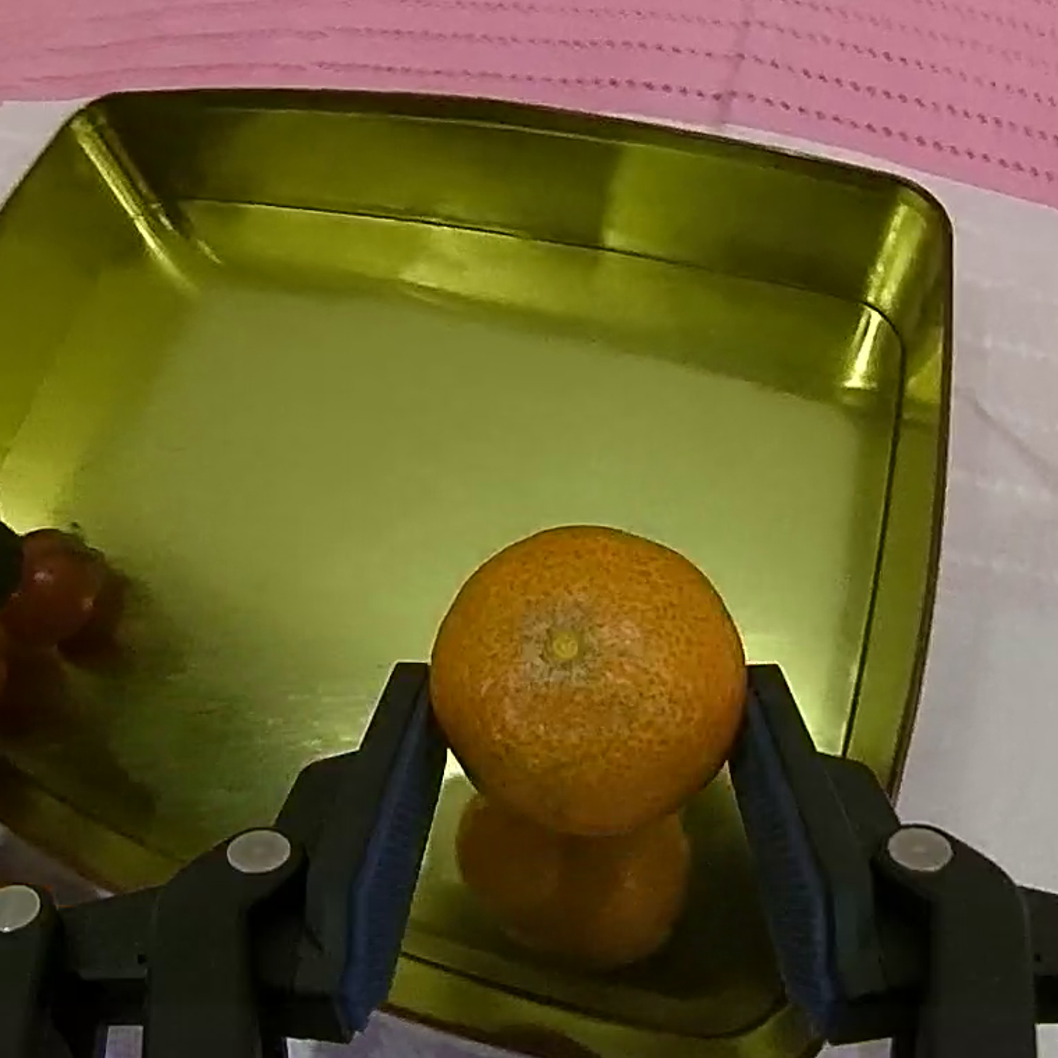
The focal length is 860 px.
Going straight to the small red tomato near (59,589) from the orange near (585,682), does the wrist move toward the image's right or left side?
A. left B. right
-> A.
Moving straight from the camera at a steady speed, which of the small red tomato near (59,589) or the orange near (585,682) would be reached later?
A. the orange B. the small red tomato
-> B.
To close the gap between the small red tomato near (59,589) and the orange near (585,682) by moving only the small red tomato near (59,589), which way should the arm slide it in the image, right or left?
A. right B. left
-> A.
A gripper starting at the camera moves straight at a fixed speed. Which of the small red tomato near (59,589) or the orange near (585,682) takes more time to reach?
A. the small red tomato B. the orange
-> A.
